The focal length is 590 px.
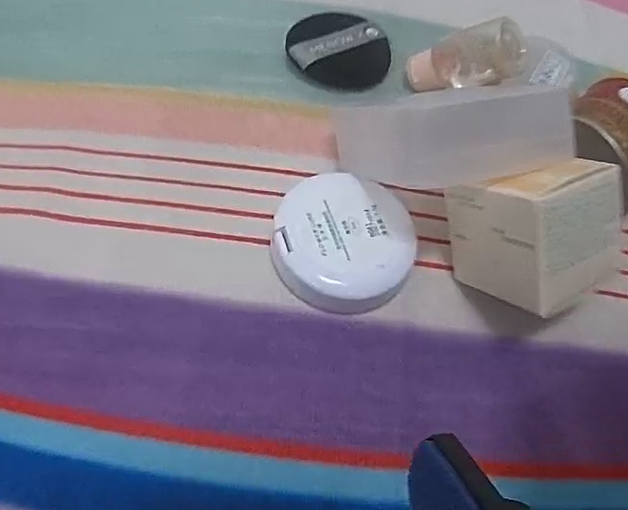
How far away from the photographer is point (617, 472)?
0.21 m

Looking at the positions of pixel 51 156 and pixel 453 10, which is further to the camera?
pixel 453 10

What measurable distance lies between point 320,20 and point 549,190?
16.4 cm

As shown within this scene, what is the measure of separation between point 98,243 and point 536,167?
172 millimetres

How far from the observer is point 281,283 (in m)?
0.23

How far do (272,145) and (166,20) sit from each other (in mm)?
106

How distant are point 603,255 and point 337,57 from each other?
15.7 centimetres

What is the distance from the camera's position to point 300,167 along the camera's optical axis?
25.5cm

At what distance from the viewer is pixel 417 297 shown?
0.757 feet

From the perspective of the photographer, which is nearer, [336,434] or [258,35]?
[336,434]

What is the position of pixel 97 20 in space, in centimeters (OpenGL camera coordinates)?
(-11.4, 13.2, -29.1)

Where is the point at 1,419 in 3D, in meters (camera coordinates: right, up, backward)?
(-0.108, -0.059, -0.180)

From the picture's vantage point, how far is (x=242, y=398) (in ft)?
0.66

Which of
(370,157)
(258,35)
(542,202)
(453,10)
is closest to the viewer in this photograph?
(542,202)

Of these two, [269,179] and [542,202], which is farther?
[269,179]

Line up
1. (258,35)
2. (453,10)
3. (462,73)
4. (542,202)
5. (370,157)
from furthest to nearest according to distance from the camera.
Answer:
(453,10), (258,35), (462,73), (370,157), (542,202)

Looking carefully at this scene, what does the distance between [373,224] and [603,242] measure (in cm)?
8.9

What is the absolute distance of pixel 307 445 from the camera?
19.5 cm

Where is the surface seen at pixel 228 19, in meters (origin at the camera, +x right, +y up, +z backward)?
(-0.042, 0.129, -0.301)

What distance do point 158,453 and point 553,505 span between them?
149 millimetres

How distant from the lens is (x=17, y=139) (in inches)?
9.54

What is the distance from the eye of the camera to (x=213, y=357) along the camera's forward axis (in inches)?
8.09

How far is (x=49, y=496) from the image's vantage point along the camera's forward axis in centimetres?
17.1
